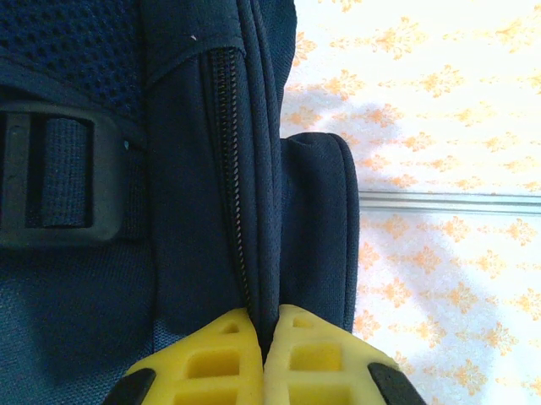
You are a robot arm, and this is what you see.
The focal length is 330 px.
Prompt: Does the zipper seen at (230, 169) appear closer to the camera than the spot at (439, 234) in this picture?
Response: yes

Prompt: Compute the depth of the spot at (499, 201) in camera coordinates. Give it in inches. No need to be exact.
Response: 27 in

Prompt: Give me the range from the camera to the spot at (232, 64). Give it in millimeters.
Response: 78 mm

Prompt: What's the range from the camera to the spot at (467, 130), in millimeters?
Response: 515 mm

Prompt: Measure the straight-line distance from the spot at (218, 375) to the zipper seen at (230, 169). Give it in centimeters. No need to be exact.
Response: 5 cm

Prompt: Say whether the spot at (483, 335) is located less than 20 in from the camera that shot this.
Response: no

